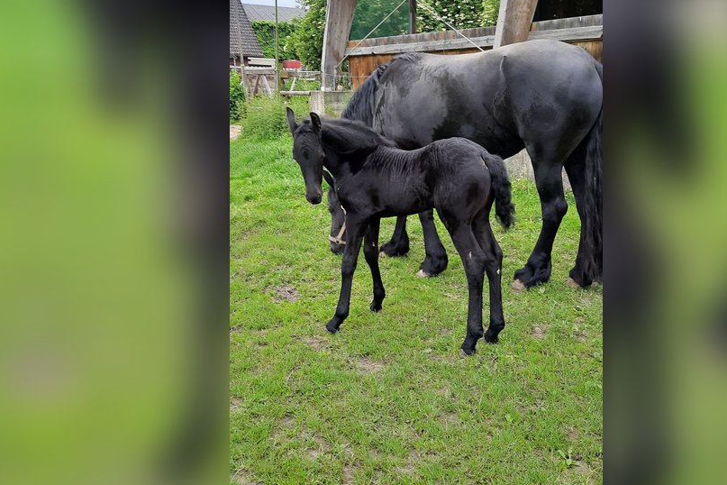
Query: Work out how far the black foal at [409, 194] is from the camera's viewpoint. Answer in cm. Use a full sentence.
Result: The distance from the camera to the black foal at [409, 194] is 455.3 cm.
